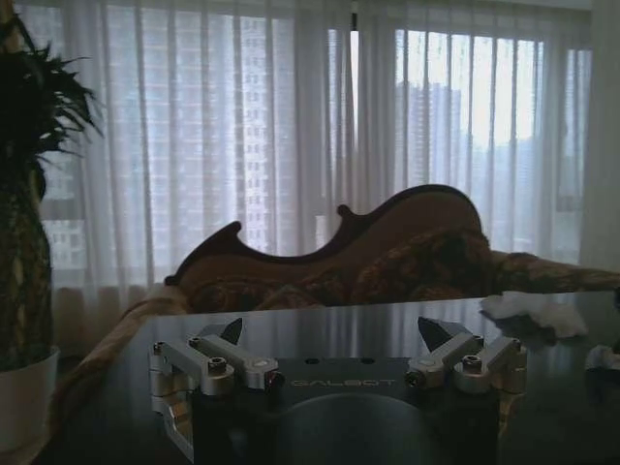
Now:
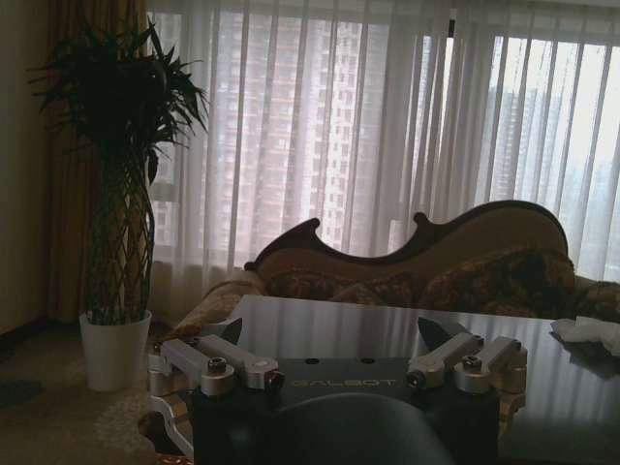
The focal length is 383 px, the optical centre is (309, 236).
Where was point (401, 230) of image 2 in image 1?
[327, 224]
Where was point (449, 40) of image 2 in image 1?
[353, 33]
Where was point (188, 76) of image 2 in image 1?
[73, 74]
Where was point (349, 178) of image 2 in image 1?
[270, 179]
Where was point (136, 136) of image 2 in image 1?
[13, 146]
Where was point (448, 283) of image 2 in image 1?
[377, 273]
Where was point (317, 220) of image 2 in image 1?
[238, 223]
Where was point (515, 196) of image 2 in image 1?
[431, 181]
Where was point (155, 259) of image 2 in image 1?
[60, 286]
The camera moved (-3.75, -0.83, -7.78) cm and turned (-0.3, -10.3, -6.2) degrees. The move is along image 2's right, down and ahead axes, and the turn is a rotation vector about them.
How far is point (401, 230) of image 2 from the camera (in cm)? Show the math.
In image 1: (327, 224)
Lens distortion: small
Corrected for the turn = (327, 224) rotated by (0.3, 10.3, 6.2) degrees = (399, 228)
Disparity in x = 399 − 401 = -2 px, too small to triangulate
Estimated depth ≈ 256.7 cm
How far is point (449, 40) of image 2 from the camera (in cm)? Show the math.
In image 1: (353, 33)
Lens distortion: small
Corrected for the turn = (353, 33) rotated by (0.3, 10.3, 6.2) degrees = (448, 32)
Disparity in y = 32 − 40 = -8 px, too small to triangulate
Estimated depth ≈ 247.1 cm
